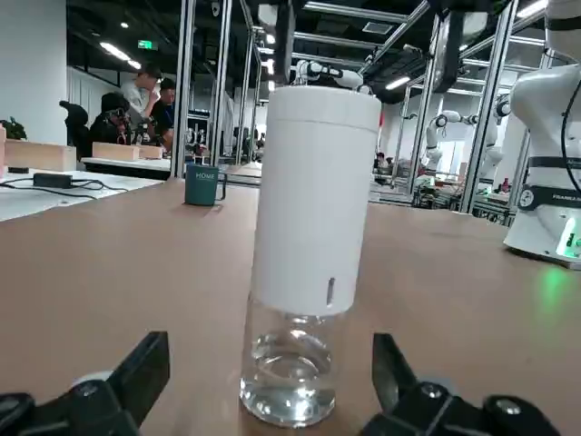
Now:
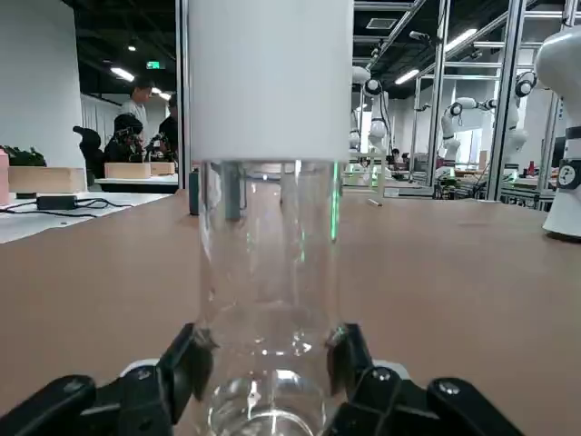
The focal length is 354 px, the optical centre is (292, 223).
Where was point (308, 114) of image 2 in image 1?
[334, 168]
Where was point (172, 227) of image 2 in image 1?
[171, 215]
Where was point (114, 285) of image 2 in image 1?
[130, 265]
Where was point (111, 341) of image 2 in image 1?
[139, 310]
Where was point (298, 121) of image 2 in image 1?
[328, 171]
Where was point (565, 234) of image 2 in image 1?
[523, 251]
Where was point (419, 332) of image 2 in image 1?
[389, 321]
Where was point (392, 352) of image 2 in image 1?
[367, 334]
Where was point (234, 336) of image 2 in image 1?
[271, 304]
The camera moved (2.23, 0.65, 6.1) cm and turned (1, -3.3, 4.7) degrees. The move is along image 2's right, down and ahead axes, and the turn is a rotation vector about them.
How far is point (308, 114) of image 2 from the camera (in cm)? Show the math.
Same point in image 1: (334, 168)
Lens distortion: small
With the camera's turn undone = (334, 168) rotated by (-1, 3.3, -4.7) degrees = (350, 170)
Parallax in y = 170 - 114 = 56 px
Pixels from centre = 170 - 223 = -53 px
Depth = (focal length × move down - pixels from centre × move ahead) / parallax = (354 × 0.65 - (-53) × 6.1) / 56 = (230.1 - (-323.3)) / 56 = 553.4 / 56 = 9.9 cm
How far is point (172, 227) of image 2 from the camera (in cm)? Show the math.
Same point in image 1: (171, 215)
Lens distortion: small
With the camera's turn undone = (171, 215) rotated by (-1, 3.3, -4.7) degrees = (193, 230)
Parallax in x = 193 - 172 = 21 px
Pixels from centre = 193 - 292 = -99 px
Depth = (focal length × move right - pixels from centre × move ahead) / parallax = (354 × 2.23 - (-99) × 6.1) / 21 = (789.42 - (-603.9)) / 21 = 1393.32 / 21 = 66.3 cm
